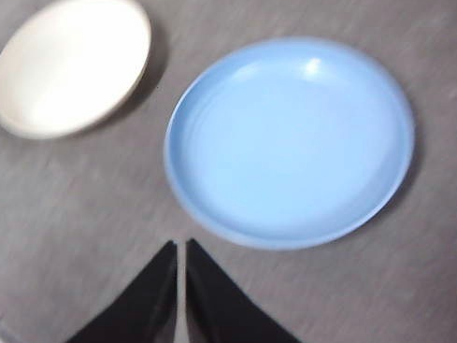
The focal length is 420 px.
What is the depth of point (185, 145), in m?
0.39
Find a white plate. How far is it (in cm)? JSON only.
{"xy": [73, 63], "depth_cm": 50.0}
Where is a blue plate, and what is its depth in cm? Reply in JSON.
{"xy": [291, 135], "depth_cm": 37.3}
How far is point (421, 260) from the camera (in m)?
0.30
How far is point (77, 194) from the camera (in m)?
0.42
